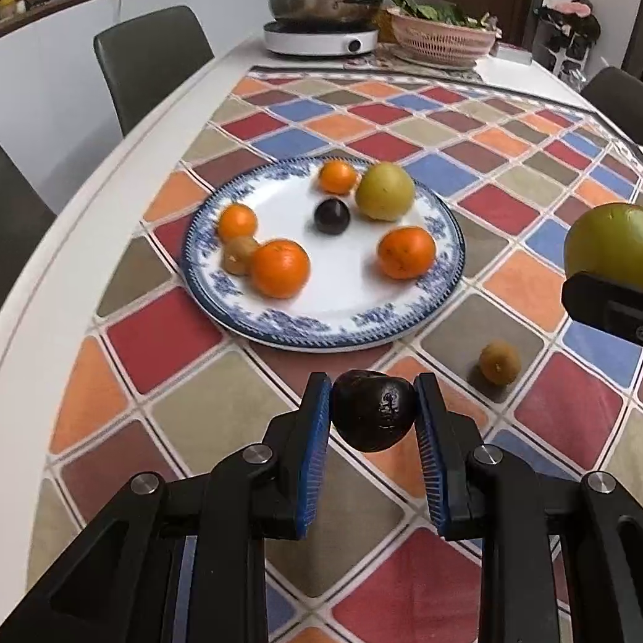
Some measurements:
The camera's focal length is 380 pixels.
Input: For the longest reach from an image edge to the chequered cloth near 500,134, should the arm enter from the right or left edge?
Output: left
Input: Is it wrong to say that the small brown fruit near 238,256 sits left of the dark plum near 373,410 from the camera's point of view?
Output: no
